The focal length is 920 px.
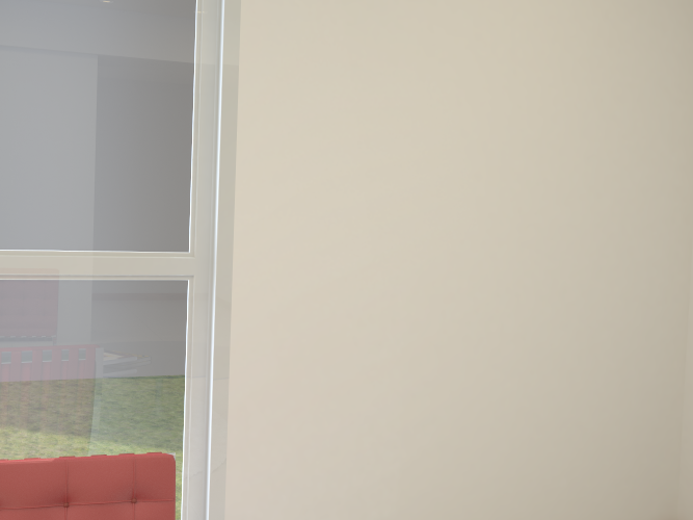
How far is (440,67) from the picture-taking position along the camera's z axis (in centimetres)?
350

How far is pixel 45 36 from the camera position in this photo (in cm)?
305

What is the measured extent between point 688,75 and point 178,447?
8.58 ft

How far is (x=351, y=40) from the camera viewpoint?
3.36m

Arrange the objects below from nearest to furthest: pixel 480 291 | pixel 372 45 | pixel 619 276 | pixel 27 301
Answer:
pixel 27 301 → pixel 372 45 → pixel 480 291 → pixel 619 276

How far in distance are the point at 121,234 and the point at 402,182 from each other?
1.05 m

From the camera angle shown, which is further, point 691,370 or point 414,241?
point 691,370

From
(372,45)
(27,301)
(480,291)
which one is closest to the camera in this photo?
(27,301)

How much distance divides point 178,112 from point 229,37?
0.31m

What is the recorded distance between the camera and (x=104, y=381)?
10.5 ft

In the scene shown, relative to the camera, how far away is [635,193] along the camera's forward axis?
3862 millimetres

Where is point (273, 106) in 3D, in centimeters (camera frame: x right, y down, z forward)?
(-26, -55, 328)

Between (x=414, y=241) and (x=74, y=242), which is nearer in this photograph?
(x=74, y=242)

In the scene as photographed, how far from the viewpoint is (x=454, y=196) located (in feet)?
11.7

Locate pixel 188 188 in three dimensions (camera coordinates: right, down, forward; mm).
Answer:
(-554, -251, 3258)

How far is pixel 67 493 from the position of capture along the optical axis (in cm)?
231

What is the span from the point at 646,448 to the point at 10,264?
2.71 meters

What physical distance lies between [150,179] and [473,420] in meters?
1.57

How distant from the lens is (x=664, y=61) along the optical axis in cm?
387

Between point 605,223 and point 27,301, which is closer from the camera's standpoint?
point 27,301

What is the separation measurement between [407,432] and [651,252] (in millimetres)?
1333

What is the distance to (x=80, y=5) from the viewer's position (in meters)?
3.08

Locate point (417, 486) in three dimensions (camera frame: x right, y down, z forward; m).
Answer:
(0.28, 0.88, 3.60)
